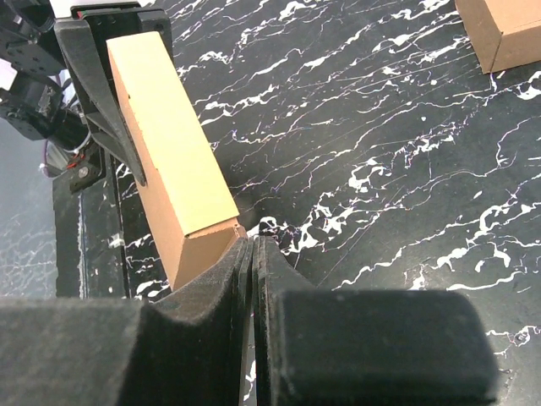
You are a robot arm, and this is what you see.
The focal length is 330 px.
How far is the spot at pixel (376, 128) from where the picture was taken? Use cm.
38.1 centimeters
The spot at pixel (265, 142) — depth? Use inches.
17.1 inches
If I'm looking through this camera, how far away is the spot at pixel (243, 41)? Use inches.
20.5 inches
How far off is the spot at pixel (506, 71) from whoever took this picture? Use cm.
34.9 centimeters
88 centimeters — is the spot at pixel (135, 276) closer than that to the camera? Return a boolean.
true
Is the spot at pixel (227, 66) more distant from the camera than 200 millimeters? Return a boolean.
true
